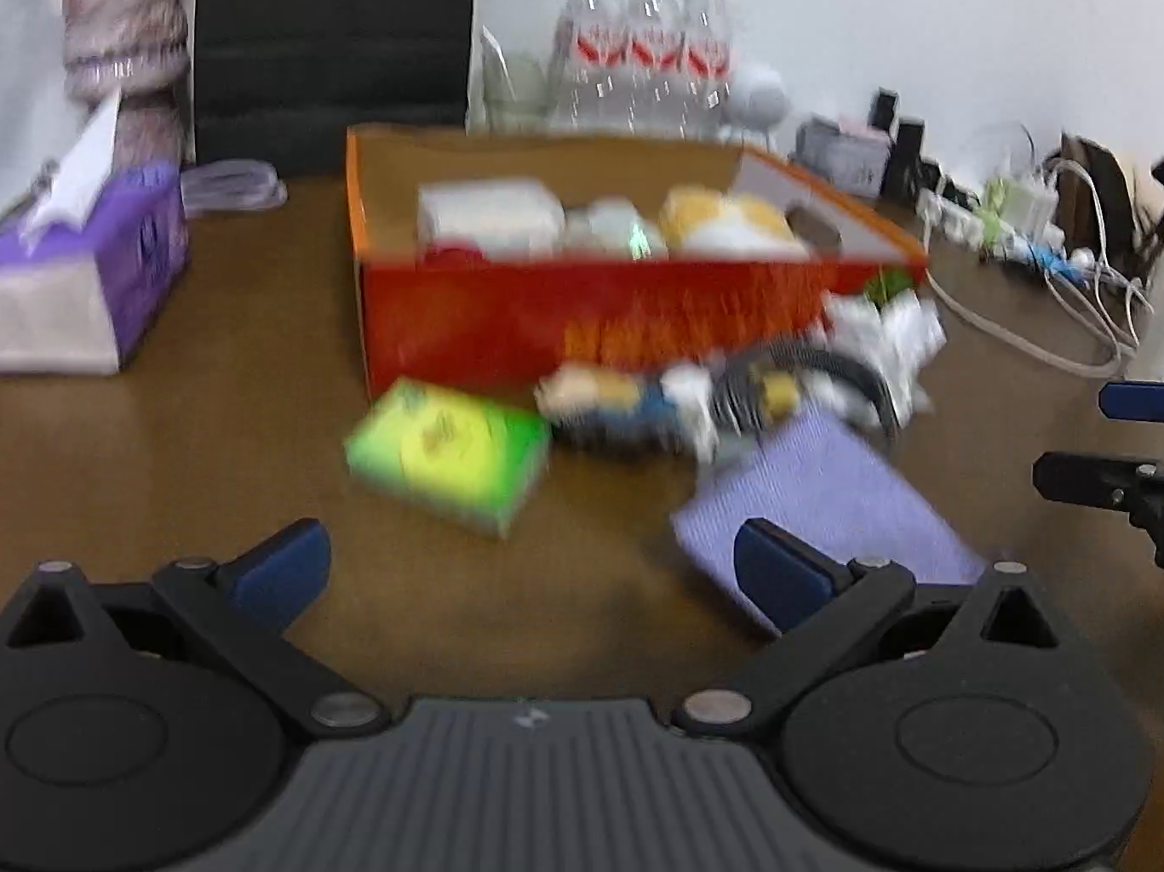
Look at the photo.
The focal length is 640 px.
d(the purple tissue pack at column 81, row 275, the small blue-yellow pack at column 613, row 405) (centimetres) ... 26.0
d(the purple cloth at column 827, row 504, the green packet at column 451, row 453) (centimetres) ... 14.0
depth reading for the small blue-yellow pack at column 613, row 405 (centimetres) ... 26.9
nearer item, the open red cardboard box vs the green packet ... green packet
